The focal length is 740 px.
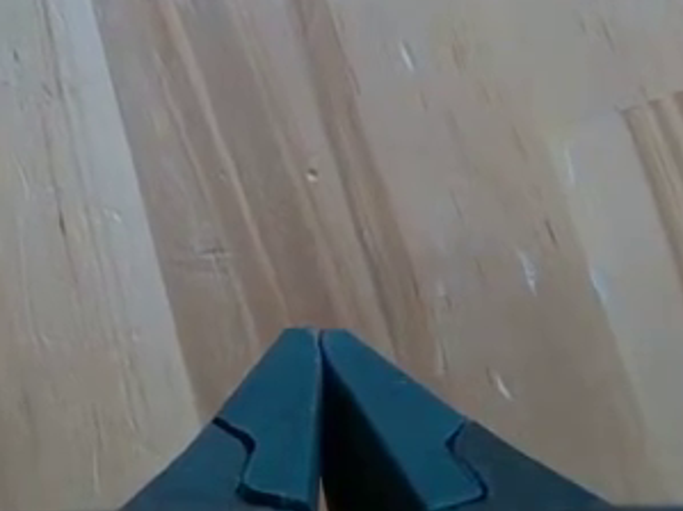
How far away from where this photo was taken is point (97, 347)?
16.4cm

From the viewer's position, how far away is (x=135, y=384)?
0.163 metres

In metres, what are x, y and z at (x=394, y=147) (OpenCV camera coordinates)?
(0.011, -0.024, 0.167)

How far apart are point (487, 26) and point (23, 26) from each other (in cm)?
11.0

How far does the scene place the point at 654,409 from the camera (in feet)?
0.524

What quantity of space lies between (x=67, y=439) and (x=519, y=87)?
12.7cm

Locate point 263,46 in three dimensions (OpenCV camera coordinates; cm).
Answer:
(-1.8, -4.8, 17.0)

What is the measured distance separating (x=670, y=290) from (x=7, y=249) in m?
0.146

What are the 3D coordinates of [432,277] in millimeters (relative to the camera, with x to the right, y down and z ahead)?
(19, 5, 163)

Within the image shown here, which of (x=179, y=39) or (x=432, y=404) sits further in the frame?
(x=179, y=39)

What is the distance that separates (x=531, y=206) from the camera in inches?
6.48

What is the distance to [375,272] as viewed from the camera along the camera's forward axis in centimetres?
16.4

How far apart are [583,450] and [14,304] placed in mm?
128

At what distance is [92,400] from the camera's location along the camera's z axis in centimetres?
16.2

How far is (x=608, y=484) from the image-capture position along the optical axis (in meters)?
0.159

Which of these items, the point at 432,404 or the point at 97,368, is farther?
the point at 97,368

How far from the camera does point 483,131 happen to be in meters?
0.166

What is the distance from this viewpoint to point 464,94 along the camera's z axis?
16.7cm

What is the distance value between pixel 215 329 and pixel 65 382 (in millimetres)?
37

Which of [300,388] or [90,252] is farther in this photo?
[90,252]

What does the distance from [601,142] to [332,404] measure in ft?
0.347
